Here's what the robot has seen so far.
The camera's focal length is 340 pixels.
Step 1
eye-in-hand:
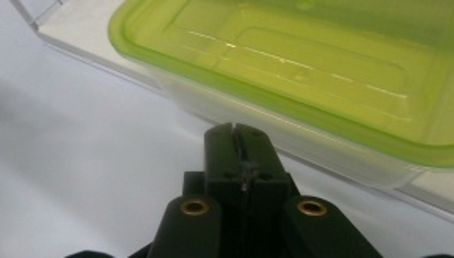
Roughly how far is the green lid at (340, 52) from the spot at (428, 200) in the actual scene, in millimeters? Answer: 85 mm
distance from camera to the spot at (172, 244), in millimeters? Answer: 62 mm
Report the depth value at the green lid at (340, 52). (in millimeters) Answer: 189 mm
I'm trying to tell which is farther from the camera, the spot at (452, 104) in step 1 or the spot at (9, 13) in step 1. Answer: the spot at (9, 13) in step 1
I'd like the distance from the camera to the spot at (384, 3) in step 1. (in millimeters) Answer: 205 mm
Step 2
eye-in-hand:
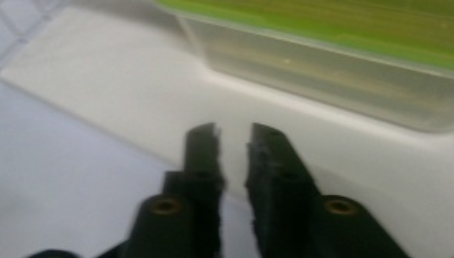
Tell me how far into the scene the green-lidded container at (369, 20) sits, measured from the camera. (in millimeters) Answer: 186 mm
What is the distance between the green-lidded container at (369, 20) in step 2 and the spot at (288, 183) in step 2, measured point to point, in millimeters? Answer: 142 mm
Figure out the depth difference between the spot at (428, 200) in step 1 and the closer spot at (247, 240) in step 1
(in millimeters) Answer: 65 mm
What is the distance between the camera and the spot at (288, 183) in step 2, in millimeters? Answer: 77 mm
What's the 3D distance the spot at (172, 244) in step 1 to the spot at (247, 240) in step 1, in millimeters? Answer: 26 mm
